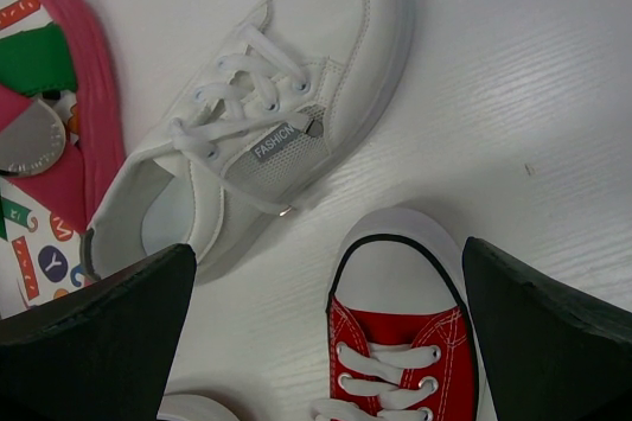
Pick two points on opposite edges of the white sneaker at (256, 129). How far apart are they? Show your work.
True span ≈ 8.8 cm
Opposite edges: (195, 77), (315, 179)
Apparent span = √((315 - 195)² + (179 - 77)²) = 157 px
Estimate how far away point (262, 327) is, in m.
0.32
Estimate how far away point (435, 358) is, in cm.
23.9
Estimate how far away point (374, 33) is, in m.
0.24
